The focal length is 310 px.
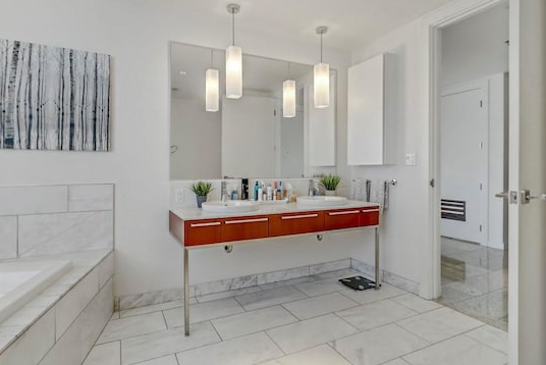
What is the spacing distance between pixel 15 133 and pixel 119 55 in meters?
0.88

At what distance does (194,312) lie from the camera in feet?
7.67

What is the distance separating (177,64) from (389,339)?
250 cm

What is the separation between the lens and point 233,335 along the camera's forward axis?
6.60 ft

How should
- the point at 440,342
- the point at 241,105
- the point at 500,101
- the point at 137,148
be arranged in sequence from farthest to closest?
the point at 500,101, the point at 241,105, the point at 137,148, the point at 440,342

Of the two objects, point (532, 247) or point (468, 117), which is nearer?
point (532, 247)

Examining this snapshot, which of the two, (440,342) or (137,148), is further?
(137,148)

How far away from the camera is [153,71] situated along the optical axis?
2370 millimetres

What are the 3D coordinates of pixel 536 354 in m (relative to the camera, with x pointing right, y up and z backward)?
(1.10, -0.72, -1.38)

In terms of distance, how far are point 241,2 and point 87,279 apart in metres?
2.16

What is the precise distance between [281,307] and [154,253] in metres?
1.08

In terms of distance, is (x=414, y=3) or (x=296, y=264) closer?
(x=414, y=3)

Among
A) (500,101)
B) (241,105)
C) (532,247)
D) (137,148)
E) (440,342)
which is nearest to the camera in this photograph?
(532,247)

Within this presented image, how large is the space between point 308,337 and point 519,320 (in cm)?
113

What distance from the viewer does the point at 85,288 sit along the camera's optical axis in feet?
5.71

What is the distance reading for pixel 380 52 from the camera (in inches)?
117

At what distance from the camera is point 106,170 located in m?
2.24

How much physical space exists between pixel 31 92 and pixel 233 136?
1483 mm

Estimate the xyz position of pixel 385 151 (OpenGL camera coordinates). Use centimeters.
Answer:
(99, 28, -280)

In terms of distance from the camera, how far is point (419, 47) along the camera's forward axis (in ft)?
8.65

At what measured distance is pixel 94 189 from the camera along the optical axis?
220 cm

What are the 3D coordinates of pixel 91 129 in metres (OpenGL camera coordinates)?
(-1.31, 0.38, -2.16)

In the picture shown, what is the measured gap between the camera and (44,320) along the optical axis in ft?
4.16
